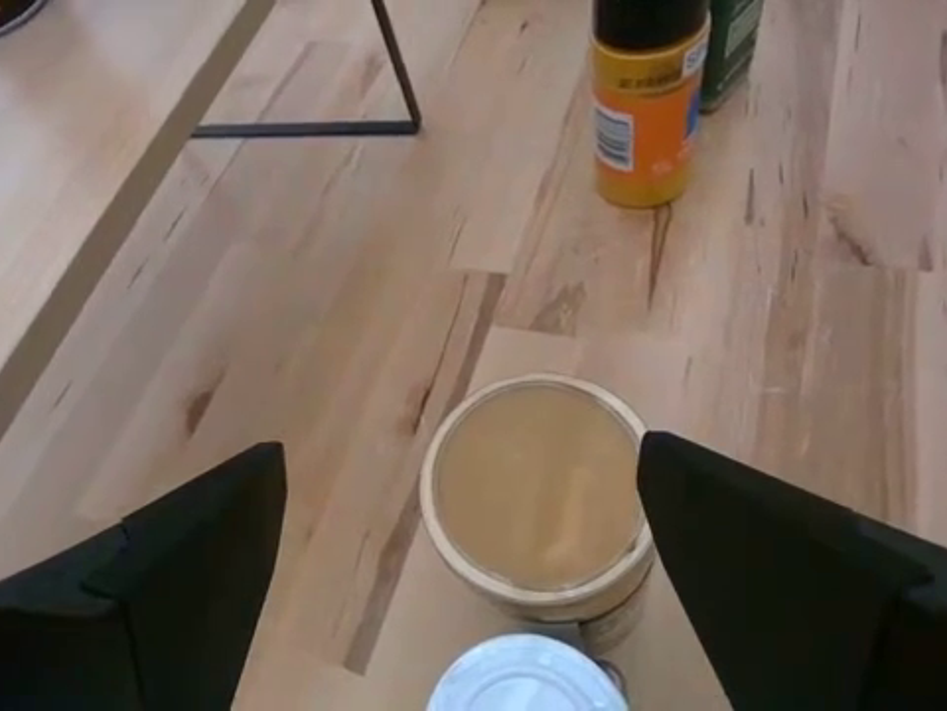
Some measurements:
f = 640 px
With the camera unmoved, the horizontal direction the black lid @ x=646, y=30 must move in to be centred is left.
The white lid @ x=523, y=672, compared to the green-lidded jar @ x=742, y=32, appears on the left side in the image.
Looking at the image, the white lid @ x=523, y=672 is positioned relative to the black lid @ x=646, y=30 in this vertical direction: down.
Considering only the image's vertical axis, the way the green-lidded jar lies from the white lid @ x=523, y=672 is up.
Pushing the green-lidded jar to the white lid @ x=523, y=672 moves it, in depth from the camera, closer
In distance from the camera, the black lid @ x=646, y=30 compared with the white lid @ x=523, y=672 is farther.
